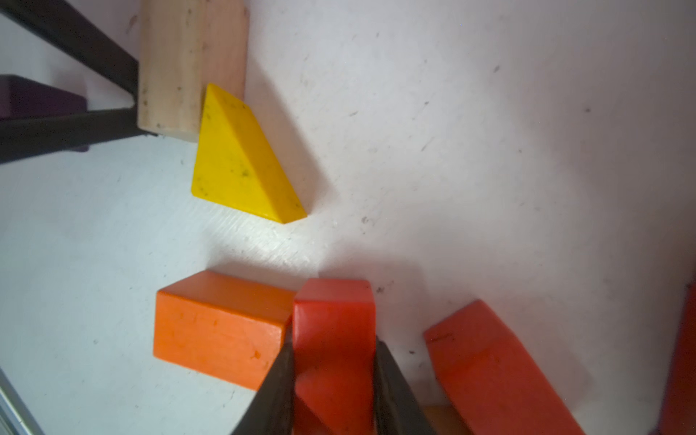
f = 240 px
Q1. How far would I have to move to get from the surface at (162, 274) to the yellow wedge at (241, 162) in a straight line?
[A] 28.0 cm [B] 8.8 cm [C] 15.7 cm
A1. [B]

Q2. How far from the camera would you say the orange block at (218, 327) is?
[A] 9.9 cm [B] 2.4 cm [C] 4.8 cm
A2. [A]

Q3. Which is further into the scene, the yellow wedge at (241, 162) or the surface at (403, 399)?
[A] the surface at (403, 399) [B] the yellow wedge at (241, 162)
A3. [B]

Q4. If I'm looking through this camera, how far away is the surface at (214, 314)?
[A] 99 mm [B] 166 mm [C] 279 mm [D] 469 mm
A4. [A]

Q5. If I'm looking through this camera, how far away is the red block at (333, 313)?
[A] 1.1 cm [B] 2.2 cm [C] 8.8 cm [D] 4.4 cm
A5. [C]

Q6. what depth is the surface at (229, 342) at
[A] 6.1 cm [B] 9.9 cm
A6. [B]

